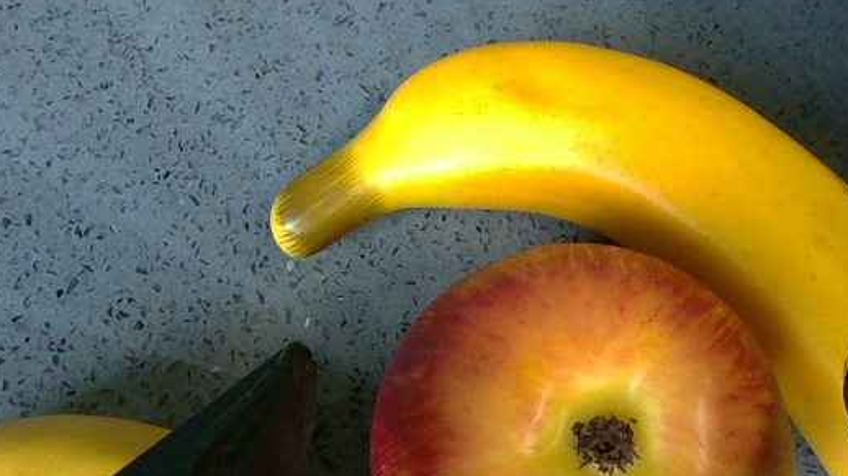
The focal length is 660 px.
Operator: Was the camera aimed too far left to have the apple centred?
Robot: yes
Operator: Would someone who claims the apple lies right of the image centre be mistaken?
Robot: no
